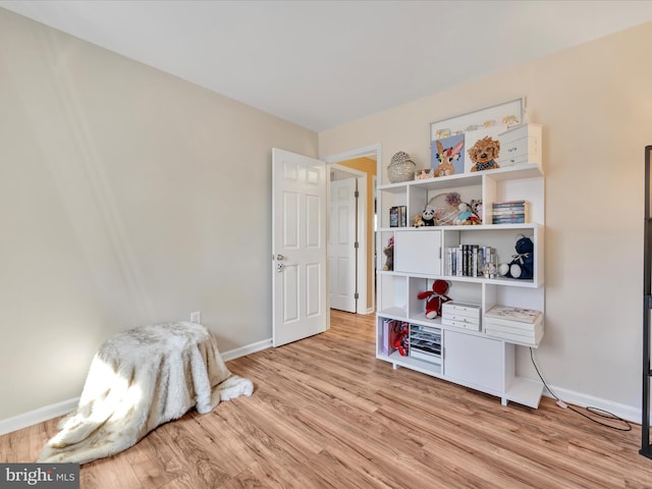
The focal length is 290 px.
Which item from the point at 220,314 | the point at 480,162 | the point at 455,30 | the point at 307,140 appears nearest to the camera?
the point at 455,30

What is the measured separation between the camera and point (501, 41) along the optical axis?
1.87 m

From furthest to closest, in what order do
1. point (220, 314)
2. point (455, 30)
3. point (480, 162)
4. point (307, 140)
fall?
point (307, 140)
point (220, 314)
point (480, 162)
point (455, 30)

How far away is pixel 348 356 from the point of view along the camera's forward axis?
8.99ft

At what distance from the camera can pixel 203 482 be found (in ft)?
4.29

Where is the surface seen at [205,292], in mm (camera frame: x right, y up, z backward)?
(-1042, -418, -2492)

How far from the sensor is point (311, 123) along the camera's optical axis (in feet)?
10.6

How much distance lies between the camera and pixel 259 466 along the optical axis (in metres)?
1.41

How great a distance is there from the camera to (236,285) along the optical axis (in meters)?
2.72

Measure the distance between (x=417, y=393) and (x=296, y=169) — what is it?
7.65 ft

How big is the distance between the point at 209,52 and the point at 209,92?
54cm

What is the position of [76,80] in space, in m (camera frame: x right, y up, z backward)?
(-1.61, 1.06, -1.87)

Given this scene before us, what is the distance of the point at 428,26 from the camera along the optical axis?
1.75m

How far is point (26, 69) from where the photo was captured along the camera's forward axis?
170 centimetres

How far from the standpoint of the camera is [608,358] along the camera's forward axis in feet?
5.96

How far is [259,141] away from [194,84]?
708 mm

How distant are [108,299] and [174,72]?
177cm

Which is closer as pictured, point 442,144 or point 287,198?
point 442,144

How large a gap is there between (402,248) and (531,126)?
117 cm

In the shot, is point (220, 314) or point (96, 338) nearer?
point (96, 338)

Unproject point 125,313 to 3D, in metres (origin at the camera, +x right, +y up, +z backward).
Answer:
(-1.43, -0.49, -2.06)

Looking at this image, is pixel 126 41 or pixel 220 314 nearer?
pixel 126 41

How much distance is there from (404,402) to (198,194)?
2250 millimetres
